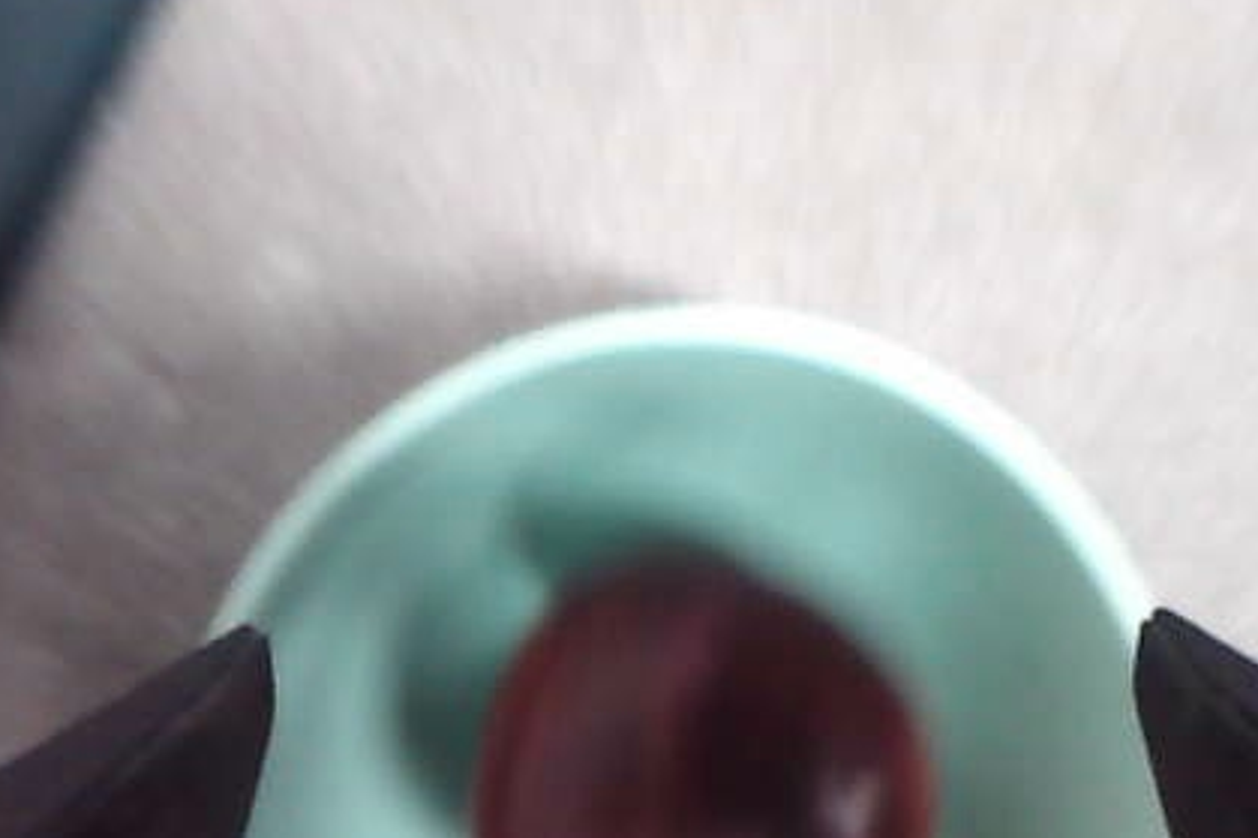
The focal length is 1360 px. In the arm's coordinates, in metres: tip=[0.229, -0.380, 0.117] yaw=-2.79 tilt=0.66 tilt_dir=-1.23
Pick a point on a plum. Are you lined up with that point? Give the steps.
Plum: pixel (707, 794)
Spot straight below the gripper: (717, 680)
Error right in the image ≈ 0.000 m
Error up in the image ≈ -0.013 m
Image right, in the arm's axes = (cos(yaw), sin(yaw)) = (cos(-2.79), sin(-2.79)) = (-0.939, -0.344)
Image up, in the arm's axes = (-sin(yaw), cos(yaw)) = (0.344, -0.939)
Move = error right · image right + error up · image up = 0.000 · (-0.939, -0.344) + (-0.013) · (0.344, -0.939) = (-0.004, 0.012) m
Target = tip + move = (0.229, -0.380) + (-0.004, 0.012) = (0.225, -0.368) m
Distance to move = √((-0.004)² + 0.012²) = 0.013 m
Lined up (within 0.02 m)? 0.013 < 0.02, so yes
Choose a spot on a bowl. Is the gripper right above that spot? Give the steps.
Bowl: pixel (1034, 539)
Spot straight below the gripper: (717, 680)
Error right in the image ≈ 0.041 m
Error up in the image ≈ 0.018 m
Image right, in the arm's axes = (cos(yaw), sin(yaw)) = (cos(-2.79), sin(-2.79)) = (-0.939, -0.344)
Image up, in the arm's axes = (-sin(yaw), cos(yaw)) = (0.344, -0.939)
Move = error right · image right + error up · image up = 0.041 · (-0.939, -0.344) + 0.018 · (0.344, -0.939) = (-0.032, -0.031) m
Target = tip + move = (0.229, -0.380) + (-0.032, -0.031) = (0.197, -0.411) m
Distance to move = √((-0.032)² + (-0.031)²) = 0.045 m
Lined up (within 0.02 m)? 0.045 ≥ 0.02, so no
